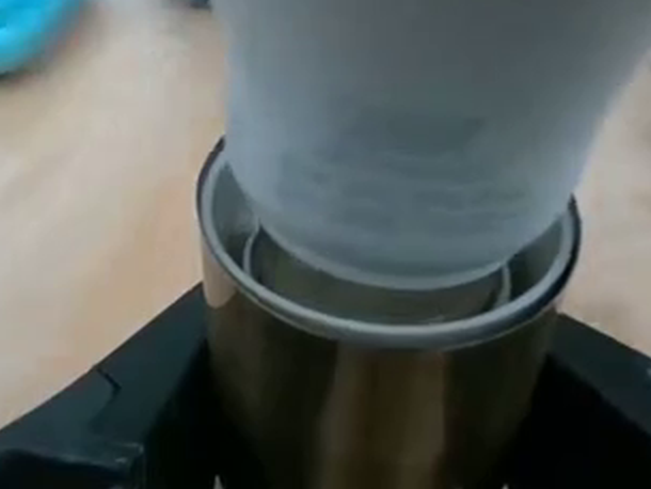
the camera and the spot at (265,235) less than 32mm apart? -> no
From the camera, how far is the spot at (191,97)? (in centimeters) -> 23.6cm
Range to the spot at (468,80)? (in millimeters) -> 49mm
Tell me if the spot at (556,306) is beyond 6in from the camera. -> no
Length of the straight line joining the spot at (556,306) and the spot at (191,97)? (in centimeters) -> 18.8cm
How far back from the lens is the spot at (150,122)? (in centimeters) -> 22.2cm
